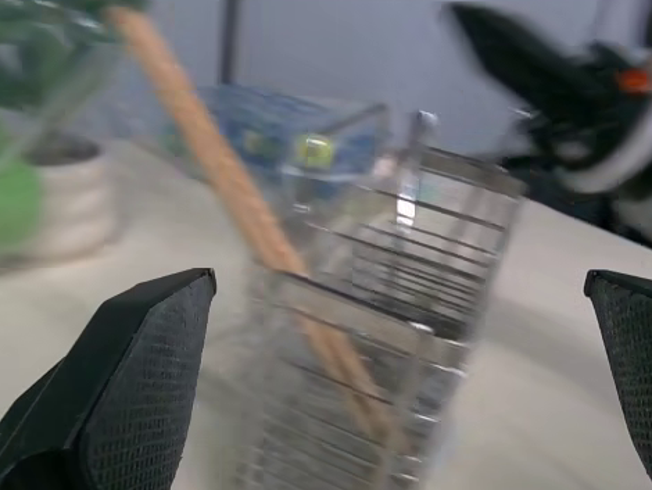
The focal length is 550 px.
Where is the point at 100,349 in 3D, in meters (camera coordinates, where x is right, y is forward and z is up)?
(-0.028, 0.068, -0.013)

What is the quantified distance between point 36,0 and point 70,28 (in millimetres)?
23

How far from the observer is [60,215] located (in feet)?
1.348

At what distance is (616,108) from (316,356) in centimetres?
18.2

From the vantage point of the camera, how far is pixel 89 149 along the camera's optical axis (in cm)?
44.2

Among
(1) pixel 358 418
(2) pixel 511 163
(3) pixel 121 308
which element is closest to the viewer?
(3) pixel 121 308

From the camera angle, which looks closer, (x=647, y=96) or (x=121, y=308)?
(x=121, y=308)

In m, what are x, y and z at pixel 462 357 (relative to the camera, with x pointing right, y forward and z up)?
(0.042, 0.168, -0.035)

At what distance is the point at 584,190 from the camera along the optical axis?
269 millimetres

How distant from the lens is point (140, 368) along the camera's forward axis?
7.0cm

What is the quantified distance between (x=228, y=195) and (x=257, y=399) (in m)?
0.083

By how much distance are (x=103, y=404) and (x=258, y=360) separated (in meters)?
0.146

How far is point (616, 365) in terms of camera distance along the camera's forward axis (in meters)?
0.090

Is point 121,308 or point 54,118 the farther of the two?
point 54,118

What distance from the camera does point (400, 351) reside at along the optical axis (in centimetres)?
17.4

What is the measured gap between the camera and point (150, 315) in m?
0.074

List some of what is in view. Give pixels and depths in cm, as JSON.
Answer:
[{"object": "metal spoon", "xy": [411, 163], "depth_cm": 33.2}]

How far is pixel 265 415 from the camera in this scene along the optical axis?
0.219 meters
